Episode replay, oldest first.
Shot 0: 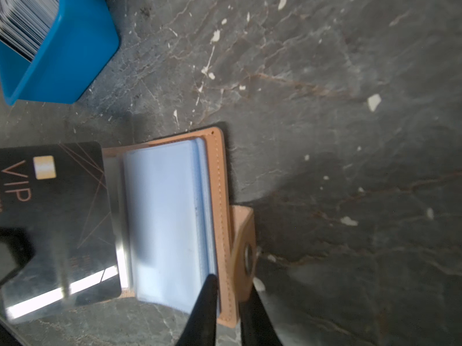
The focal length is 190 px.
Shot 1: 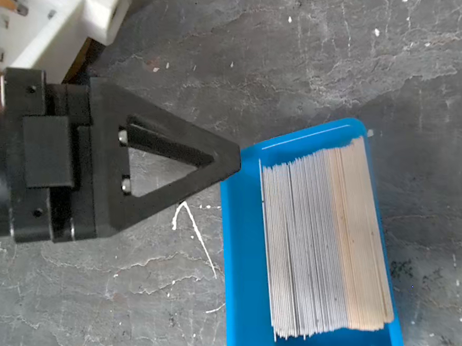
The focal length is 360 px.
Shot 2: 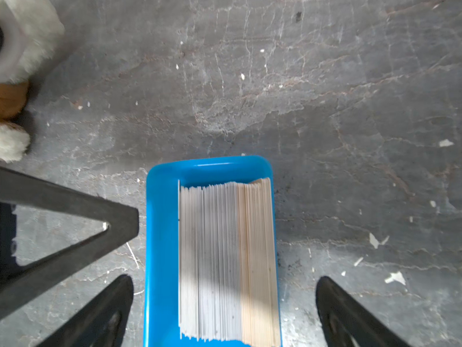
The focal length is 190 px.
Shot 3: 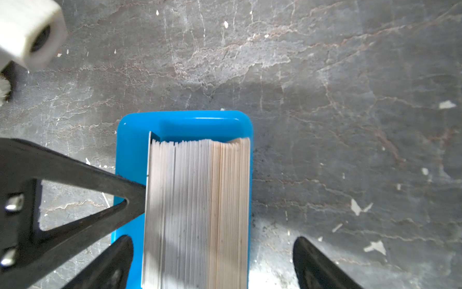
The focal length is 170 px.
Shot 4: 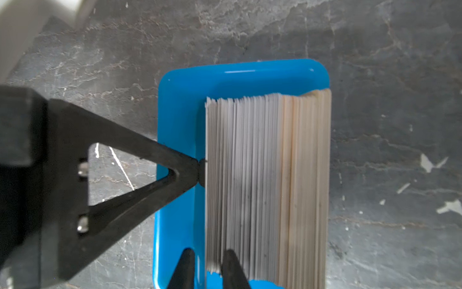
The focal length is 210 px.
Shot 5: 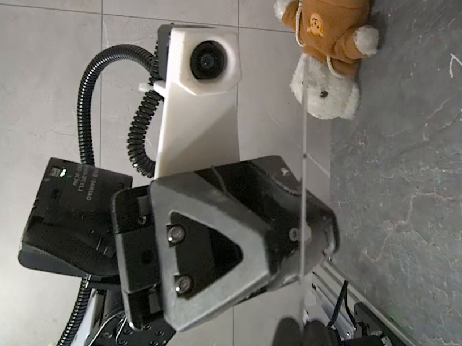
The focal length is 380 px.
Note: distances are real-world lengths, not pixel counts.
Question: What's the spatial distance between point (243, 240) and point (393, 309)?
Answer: 18.6 inches

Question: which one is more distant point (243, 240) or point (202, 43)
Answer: point (202, 43)

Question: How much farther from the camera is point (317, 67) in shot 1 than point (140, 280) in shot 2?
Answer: 2.8 inches

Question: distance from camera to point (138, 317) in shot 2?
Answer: 7.2 inches

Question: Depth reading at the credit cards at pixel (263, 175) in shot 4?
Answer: 4.2 inches

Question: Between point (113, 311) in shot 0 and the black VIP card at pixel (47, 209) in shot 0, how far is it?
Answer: 4.3 inches

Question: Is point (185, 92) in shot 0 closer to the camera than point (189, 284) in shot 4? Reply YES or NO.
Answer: NO

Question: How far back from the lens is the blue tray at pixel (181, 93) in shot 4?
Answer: 5.4 inches

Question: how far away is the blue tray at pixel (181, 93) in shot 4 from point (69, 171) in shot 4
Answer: 3.1 inches

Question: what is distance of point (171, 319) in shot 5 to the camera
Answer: 7.1 inches

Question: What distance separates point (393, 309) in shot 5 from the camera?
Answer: 20.8 inches

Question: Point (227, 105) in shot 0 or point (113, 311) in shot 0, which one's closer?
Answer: point (227, 105) in shot 0

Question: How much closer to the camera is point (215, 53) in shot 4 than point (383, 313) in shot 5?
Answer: 15.5 inches

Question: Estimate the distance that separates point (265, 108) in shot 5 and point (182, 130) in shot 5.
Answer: 24.0 inches

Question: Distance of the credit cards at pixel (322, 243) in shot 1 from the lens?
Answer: 6.8 inches

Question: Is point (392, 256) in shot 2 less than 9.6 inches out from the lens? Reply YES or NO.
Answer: YES

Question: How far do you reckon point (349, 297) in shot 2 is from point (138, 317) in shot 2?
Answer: 7.5 inches

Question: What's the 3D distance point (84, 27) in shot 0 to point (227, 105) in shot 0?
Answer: 4.0 inches

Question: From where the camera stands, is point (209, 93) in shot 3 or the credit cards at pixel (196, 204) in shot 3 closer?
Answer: the credit cards at pixel (196, 204) in shot 3

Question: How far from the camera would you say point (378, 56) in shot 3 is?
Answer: 5.0 inches

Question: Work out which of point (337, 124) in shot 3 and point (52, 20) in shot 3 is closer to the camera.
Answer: point (52, 20) in shot 3

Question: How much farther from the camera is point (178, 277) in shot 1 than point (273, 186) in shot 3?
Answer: 5.8 inches

